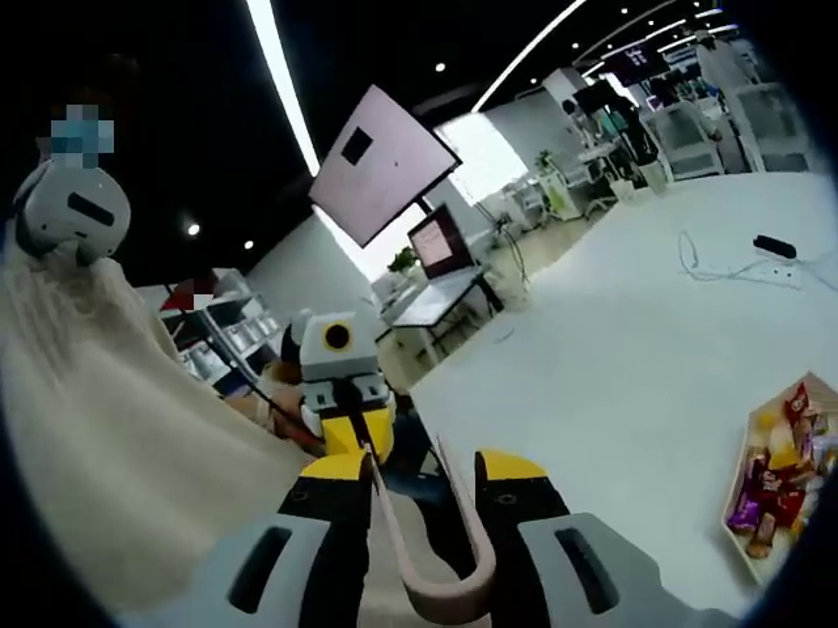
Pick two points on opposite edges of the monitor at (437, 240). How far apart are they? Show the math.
Actual size ≈ 21.5 cm
Edges: (426, 217), (452, 271)
Apparent size = sqrt((452 - 426)^2 + (271 - 217)^2) = 60 px
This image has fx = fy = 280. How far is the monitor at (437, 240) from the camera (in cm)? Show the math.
Depth = focal length * actual size / apparent size = 280 * 21.5 / 60 = 100.3 cm
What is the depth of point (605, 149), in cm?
240.1
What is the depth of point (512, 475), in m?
0.077
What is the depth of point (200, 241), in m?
2.668
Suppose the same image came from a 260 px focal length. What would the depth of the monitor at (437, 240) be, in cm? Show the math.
Depth = focal length * actual size / apparent size = 260 * 21.5 / 60 = 93.2 cm
